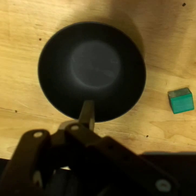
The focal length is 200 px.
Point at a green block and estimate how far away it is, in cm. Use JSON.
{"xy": [182, 104], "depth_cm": 39.6}
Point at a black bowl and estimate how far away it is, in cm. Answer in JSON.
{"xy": [96, 65], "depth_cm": 38.0}
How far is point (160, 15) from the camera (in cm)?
34.3
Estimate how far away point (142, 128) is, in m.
0.447
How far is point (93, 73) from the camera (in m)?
0.387
